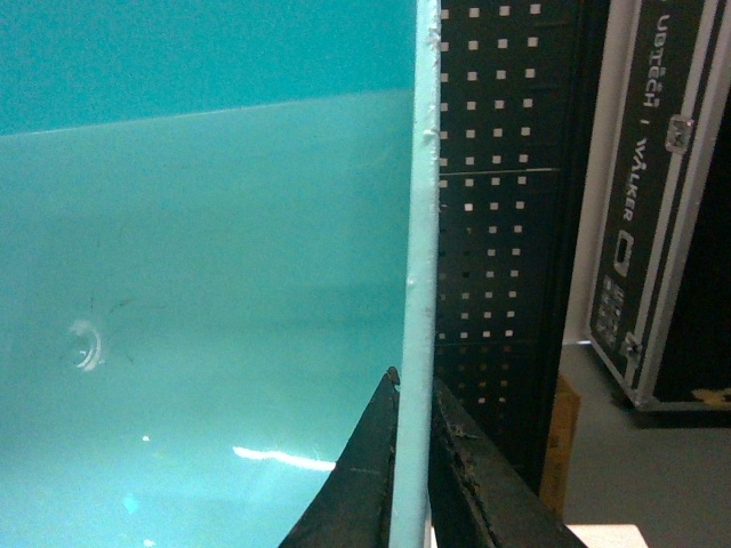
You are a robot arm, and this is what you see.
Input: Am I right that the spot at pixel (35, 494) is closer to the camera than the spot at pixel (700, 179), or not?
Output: Yep
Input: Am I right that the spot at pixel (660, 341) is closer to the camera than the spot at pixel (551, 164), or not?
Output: Nope
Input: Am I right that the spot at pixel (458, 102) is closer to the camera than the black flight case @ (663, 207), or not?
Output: Yep
